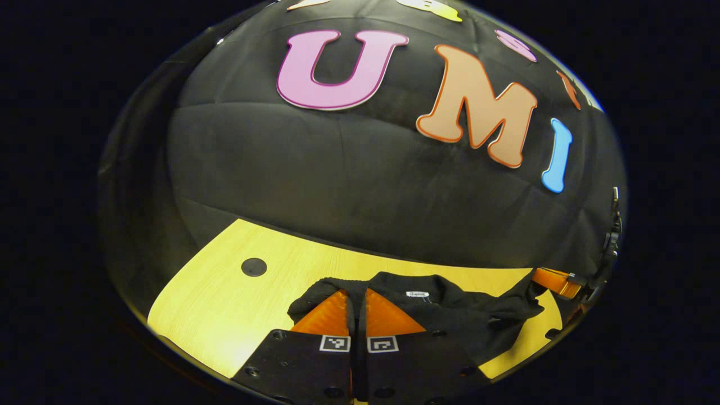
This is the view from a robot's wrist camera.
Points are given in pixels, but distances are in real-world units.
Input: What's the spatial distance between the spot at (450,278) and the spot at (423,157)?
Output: 0.333 m
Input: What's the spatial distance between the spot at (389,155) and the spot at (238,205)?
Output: 0.388 m
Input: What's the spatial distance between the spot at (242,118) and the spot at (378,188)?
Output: 0.385 m
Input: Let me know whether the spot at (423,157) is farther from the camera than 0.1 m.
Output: Yes
